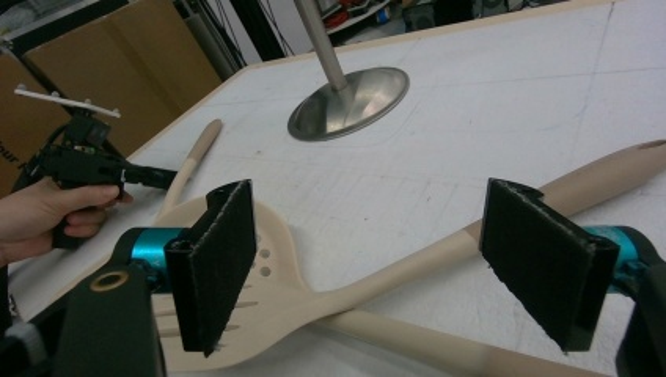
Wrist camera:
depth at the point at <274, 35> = 150.1 centimetres
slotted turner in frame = Yes
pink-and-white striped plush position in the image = Not visible
